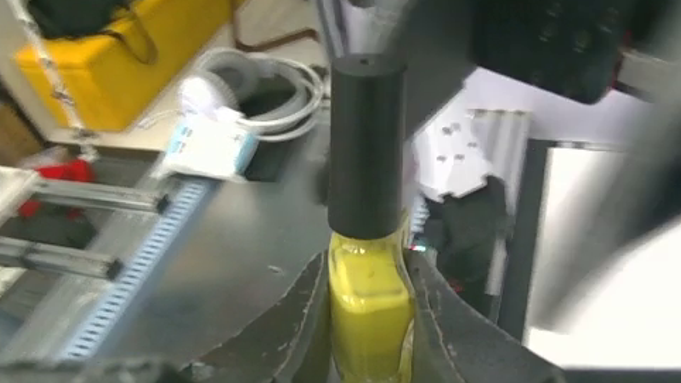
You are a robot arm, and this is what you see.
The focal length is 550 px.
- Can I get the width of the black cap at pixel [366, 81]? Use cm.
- 1.4cm
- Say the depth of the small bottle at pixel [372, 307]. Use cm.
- 10.9cm
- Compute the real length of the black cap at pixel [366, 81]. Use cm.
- 3.6cm
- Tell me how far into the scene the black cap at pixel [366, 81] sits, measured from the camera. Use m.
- 0.100m
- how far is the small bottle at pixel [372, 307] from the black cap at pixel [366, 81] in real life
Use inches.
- 1.7in
